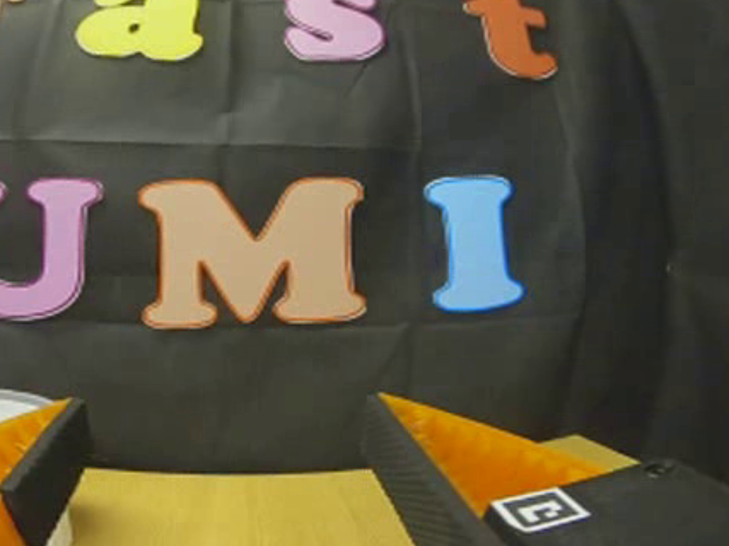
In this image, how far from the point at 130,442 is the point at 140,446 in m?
0.013

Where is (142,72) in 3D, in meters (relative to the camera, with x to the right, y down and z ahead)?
(-0.256, -0.267, 0.554)

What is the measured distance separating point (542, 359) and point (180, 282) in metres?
0.483

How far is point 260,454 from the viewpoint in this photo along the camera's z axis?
1.999 ft

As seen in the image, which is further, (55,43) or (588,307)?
(588,307)

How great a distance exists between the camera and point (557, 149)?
70.4 cm

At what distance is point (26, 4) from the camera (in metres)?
0.510

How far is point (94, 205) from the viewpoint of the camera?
0.544 metres

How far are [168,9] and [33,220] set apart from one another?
0.346 m

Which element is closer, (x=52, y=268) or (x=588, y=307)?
(x=52, y=268)

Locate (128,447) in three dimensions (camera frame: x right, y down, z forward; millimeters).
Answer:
(-260, 246, 567)

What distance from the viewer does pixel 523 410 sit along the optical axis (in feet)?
2.319

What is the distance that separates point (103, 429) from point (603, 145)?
792 mm

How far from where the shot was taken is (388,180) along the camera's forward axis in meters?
0.636

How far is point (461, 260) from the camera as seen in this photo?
26.25 inches

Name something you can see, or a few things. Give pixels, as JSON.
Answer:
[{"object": "pale wooden desktop", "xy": [198, 540]}]

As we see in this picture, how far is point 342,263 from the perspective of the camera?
621mm
